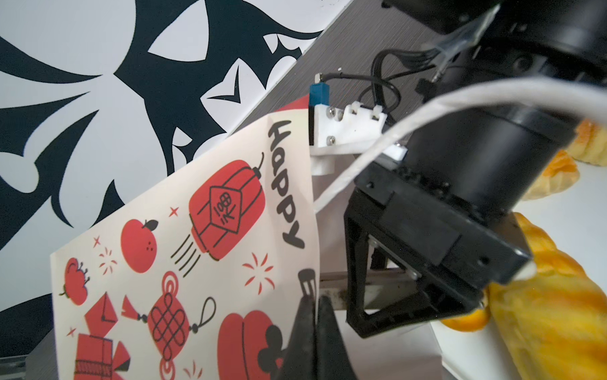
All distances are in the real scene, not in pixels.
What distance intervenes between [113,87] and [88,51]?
4.6 centimetres

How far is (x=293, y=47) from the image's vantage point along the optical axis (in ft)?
1.608

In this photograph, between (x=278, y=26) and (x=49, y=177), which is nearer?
(x=49, y=177)

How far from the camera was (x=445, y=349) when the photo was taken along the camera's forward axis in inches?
8.22

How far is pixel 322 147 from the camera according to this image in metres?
0.145

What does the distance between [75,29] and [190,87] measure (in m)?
0.145

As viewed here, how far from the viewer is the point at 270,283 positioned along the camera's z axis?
109 mm

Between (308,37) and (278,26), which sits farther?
(308,37)

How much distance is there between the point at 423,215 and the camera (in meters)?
0.093

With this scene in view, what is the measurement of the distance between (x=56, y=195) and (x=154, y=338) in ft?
1.170

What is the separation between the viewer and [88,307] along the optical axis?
0.614 feet

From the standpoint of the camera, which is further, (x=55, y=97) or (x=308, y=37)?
(x=308, y=37)

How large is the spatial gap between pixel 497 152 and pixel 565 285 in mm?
152

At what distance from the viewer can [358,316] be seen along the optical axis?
0.454ft

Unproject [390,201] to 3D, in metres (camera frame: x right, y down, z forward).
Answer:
(0.040, 0.005, 0.101)

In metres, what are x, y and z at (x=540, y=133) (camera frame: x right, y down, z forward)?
(0.089, -0.020, 0.080)

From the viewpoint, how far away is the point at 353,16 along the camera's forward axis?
18.29 inches

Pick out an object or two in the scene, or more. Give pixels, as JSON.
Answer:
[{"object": "string handle", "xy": [524, 86]}]
